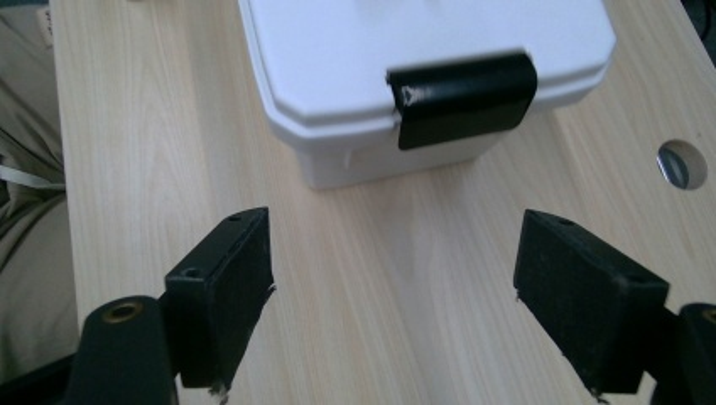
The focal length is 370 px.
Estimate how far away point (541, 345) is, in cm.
28.8
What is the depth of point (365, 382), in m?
0.268
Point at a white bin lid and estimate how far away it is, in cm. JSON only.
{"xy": [326, 44], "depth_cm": 16.3}
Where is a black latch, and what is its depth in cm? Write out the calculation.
Location: (466, 98)
Endpoints: (459, 63), (472, 136)
Apparent size = √((472 - 459)² + (136 - 63)²) = 74 px
Real size ≈ 3.6 cm
Distance = focal length · real size / apparent size = 370 · 3.6 / 74 = 18.0 cm
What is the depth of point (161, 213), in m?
0.280
